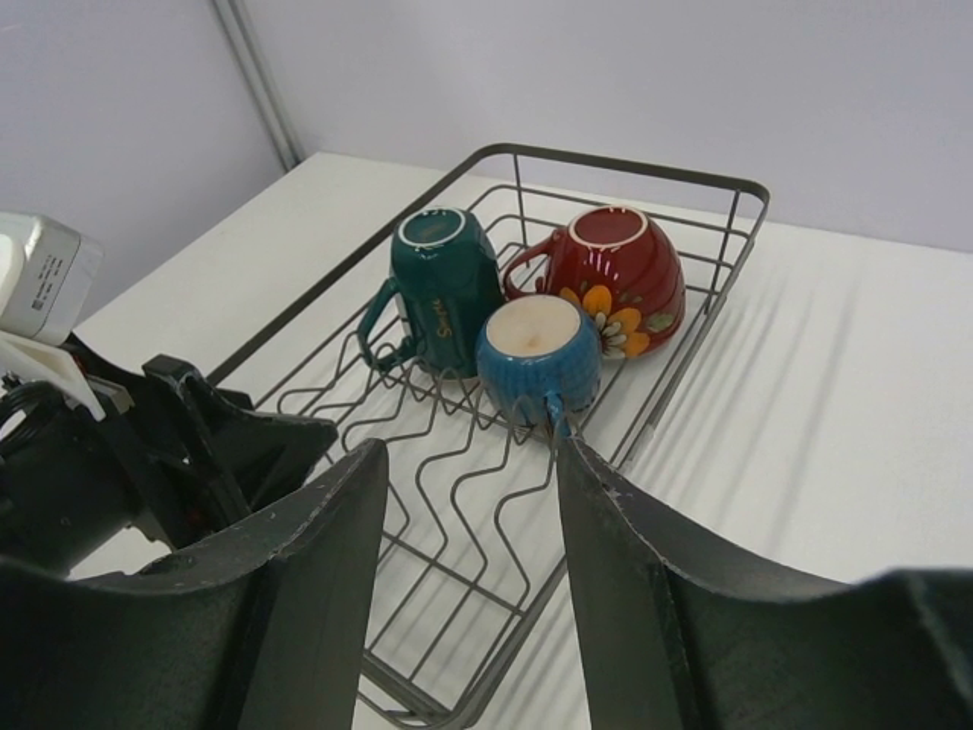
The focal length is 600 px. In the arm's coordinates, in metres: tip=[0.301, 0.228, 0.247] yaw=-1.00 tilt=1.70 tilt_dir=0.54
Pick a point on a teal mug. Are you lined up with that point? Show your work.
Teal mug: at (444, 282)
Where the gripper would land, going straight down: below the picture
Error right in the picture ≈ -0.039 m
Error up in the picture ≈ 0.239 m
Picture right, in the arm's axes = (cos(yaw), sin(yaw)) = (cos(-1.00), sin(-1.00)) = (0.540, -0.841)
Picture up, in the arm's axes = (-sin(yaw), cos(yaw)) = (0.841, 0.540)
Move = error right · picture right + error up · picture up = -0.039 · (0.540, -0.841) + 0.239 · (0.841, 0.540) = (0.180, 0.162) m
Goal = tip + move = (0.301, 0.228) + (0.180, 0.162) = (0.481, 0.390) m
Length of the move = √(0.180² + 0.162²) = 0.242 m
Lined up (within 0.02 m)? 0.242 ≥ 0.02, so no
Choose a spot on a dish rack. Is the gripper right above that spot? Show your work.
Dish rack: at (472, 558)
Where the gripper would land, going straight down: below the picture
Error right in the picture ≈ -0.039 m
Error up in the picture ≈ 0.101 m
Picture right, in the arm's axes = (cos(yaw), sin(yaw)) = (cos(-1.00), sin(-1.00)) = (0.540, -0.841)
Picture up, in the arm's axes = (-sin(yaw), cos(yaw)) = (0.841, 0.540)
Move = error right · picture right + error up · picture up = -0.039 · (0.540, -0.841) + 0.101 · (0.841, 0.540) = (0.064, 0.087) m
Goal = tip + move = (0.301, 0.228) + (0.064, 0.087) = (0.365, 0.315) m
Length of the move = √(0.064² + 0.087²) = 0.108 m
Lined up (within 0.02 m)? 0.108 ≥ 0.02, so no
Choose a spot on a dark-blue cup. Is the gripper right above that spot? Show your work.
Dark-blue cup: at (538, 349)
Where the gripper would land, going straight down: below the picture
Error right in the picture ≈ 0.019 m
Error up in the picture ≈ 0.190 m
Picture right, in the arm's axes = (cos(yaw), sin(yaw)) = (cos(-1.00), sin(-1.00)) = (0.540, -0.841)
Picture up, in the arm's axes = (-sin(yaw), cos(yaw)) = (0.841, 0.540)
Move = error right · picture right + error up · picture up = 0.019 · (0.540, -0.841) + 0.190 · (0.841, 0.540) = (0.170, 0.087) m
Goal = tip + move = (0.301, 0.228) + (0.170, 0.087) = (0.471, 0.315) m
Length of the move = √(0.170² + 0.087²) = 0.191 m
Lined up (within 0.02 m)? 0.191 ≥ 0.02, so no
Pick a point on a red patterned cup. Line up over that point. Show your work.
Red patterned cup: at (613, 262)
Where the gripper would land, going straight down: below the picture
Error right in the picture ≈ 0.076 m
Error up in the picture ≈ 0.255 m
Picture right, in the arm's axes = (cos(yaw), sin(yaw)) = (cos(-1.00), sin(-1.00)) = (0.540, -0.841)
Picture up, in the arm's axes = (-sin(yaw), cos(yaw)) = (0.841, 0.540)
Move = error right · picture right + error up · picture up = 0.076 · (0.540, -0.841) + 0.255 · (0.841, 0.540) = (0.255, 0.074) m
Goal = tip + move = (0.301, 0.228) + (0.255, 0.074) = (0.556, 0.302) m
Length of the move = √(0.255² + 0.074²) = 0.266 m
Lined up before the move (within 0.02 m)? 0.266 ≥ 0.02, so no
